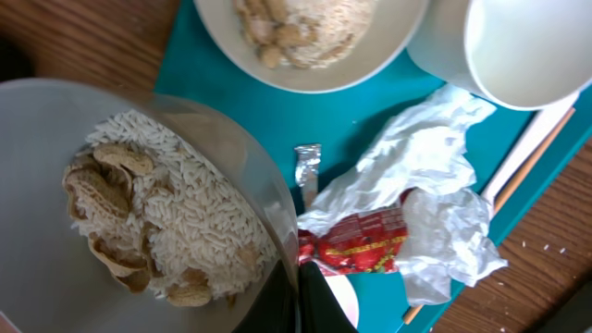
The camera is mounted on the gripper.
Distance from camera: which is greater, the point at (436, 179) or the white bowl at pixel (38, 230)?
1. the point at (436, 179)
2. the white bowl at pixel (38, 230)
1. the point at (436, 179)

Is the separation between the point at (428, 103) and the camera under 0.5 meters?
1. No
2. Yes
2. Yes

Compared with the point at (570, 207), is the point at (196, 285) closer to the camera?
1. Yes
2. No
1. Yes

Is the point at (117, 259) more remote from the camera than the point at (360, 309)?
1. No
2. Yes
1. No

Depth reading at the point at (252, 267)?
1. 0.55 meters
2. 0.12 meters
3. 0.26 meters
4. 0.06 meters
2. 0.12 meters

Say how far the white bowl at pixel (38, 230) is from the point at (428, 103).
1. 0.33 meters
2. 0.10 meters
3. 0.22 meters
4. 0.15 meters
3. 0.22 meters

